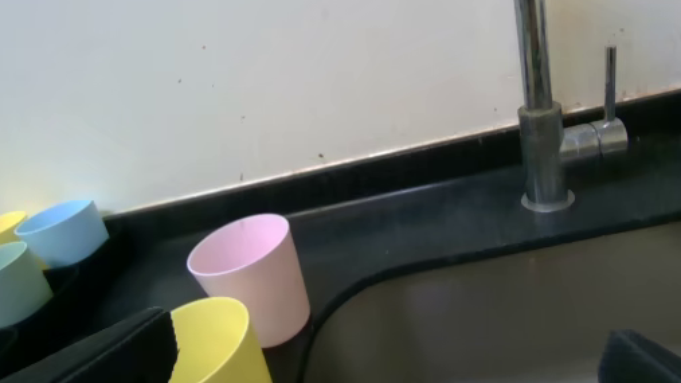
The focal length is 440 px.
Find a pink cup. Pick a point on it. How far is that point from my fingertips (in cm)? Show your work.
Where the fingertips would meet: pixel (389, 344), depth ≈ 9.7 cm
Pink cup: pixel (245, 278), depth ≈ 31.3 cm
Forward = object depth - fingertip depth = 31.3 - 9.7 = 21.6 cm
Right of the fingertips ≈ -10.2 cm
Down from the fingertips ≈ 3.0 cm
Straight-line distance = sqrt(forward^2 + right^2 + down^2) = sqrt(21.6^2 + (-10.2)^2 + 3.0^2) = 24.1 cm
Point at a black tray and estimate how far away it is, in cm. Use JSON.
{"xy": [6, 350], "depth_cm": 35.8}
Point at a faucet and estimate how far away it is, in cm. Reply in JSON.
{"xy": [555, 145], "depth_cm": 40.4}
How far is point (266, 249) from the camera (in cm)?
37.3
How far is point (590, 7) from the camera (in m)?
0.462
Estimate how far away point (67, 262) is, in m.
0.474
